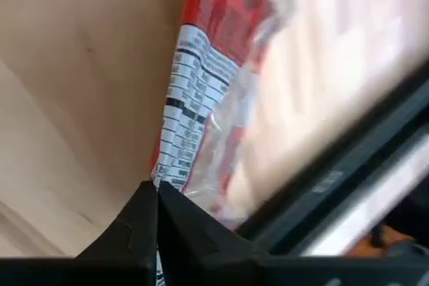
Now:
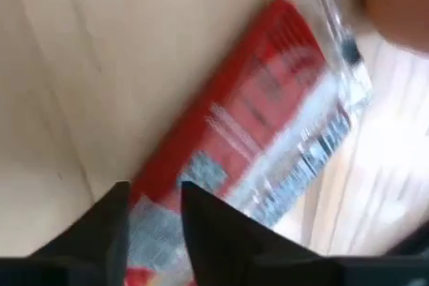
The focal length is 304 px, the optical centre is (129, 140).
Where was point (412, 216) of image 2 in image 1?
[377, 66]
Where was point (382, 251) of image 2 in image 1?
[350, 118]
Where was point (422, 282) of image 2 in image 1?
on the gripper
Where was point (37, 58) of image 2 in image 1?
out of view
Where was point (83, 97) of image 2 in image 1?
out of view
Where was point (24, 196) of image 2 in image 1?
out of view
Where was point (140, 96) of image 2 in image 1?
out of view
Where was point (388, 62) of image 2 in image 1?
out of view
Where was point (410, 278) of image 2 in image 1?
on the gripper
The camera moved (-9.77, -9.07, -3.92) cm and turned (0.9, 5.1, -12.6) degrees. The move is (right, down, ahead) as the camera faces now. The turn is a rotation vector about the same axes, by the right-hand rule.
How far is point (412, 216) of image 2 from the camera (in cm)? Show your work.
Match in image 1: (377, 66)
Lens distortion: small
Without the rotation = (377, 66) rotated by (-0.9, -5.1, 12.6) degrees = (343, 125)
Parallax in y = 125 - 216 = -91 px
Pixels from centre = 125 - 140 = -15 px
Depth = (focal length · move down - pixels from centre · move ahead) / parallax = (304 · (-9.07) - (-15) · (-3.92)) / (-91) = (-2757.28 - 58.8) / (-91) = -2816.08 / (-91) = 30.9 cm
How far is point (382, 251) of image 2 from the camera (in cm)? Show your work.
Match in image 1: (350, 118)
Lens distortion: small
Without the rotation = (350, 118) rotated by (-0.9, -5.1, 12.6) degrees = (310, 167)
Parallax in y = 167 - 251 = -84 px
Pixels from centre = 167 - 140 = 27 px
Depth = (focal length · move down - pixels from centre · move ahead) / parallax = (304 · (-9.07) - 27 · (-3.92)) / (-84) = (-2757.28 - (-105.84)) / (-84) = -2651.44 / (-84) = 31.6 cm
